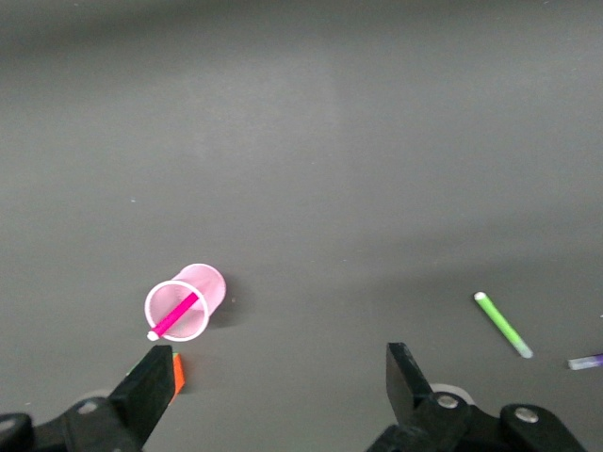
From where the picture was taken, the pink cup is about 550 mm away.
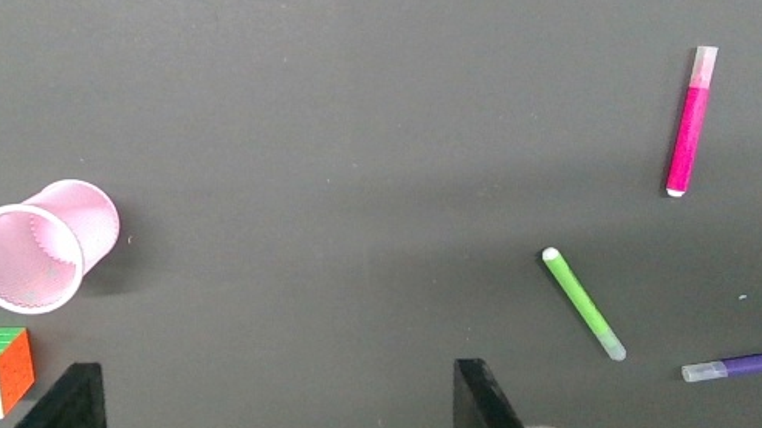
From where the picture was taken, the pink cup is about 539 mm away.
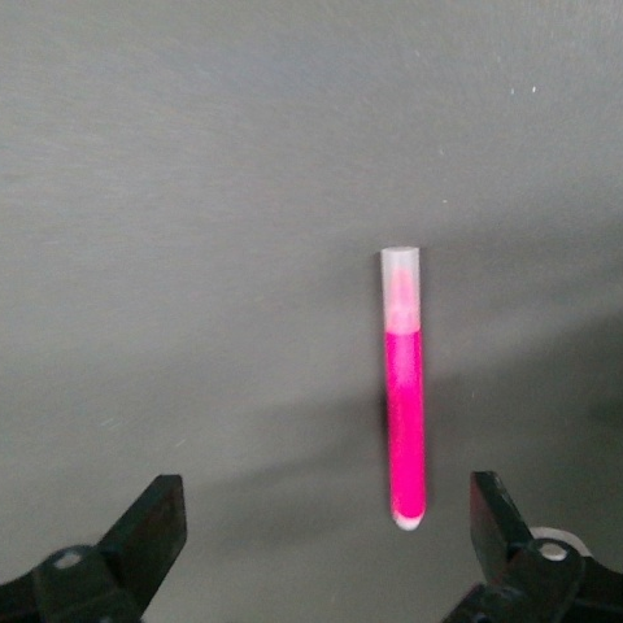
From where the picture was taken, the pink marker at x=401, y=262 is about 214 mm away.
